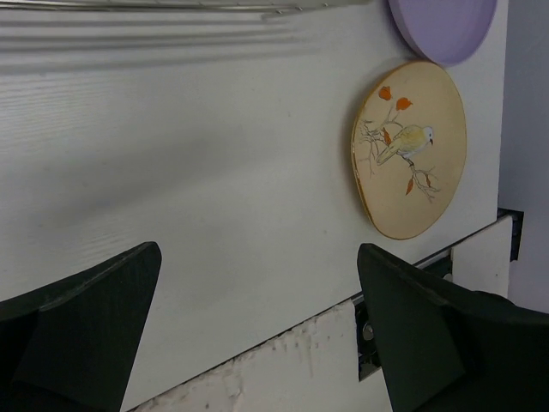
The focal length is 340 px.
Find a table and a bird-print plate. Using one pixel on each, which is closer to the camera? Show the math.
Table: pixel (190, 154), depth ~ 27.0 cm
Bird-print plate: pixel (412, 149), depth ~ 40.5 cm
Compare the depths: 27.0 < 40.5
Answer: table
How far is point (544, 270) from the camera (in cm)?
57.9
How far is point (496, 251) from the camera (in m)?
0.577
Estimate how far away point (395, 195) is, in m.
0.399
